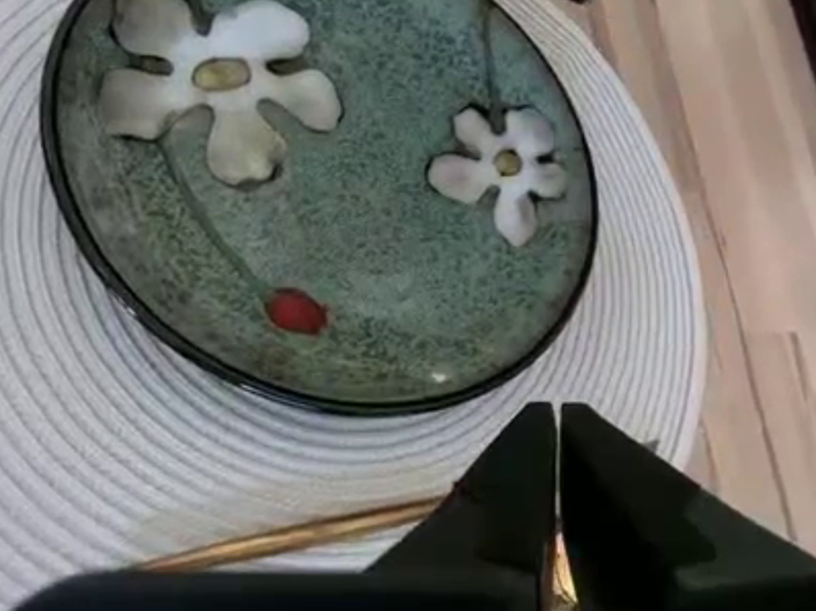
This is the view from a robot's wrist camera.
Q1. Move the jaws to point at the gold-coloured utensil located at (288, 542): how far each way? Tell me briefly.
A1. Roughly 83 mm to the left and 95 mm down.

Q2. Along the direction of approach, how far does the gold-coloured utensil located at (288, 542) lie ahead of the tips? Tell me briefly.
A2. 91 mm ahead.

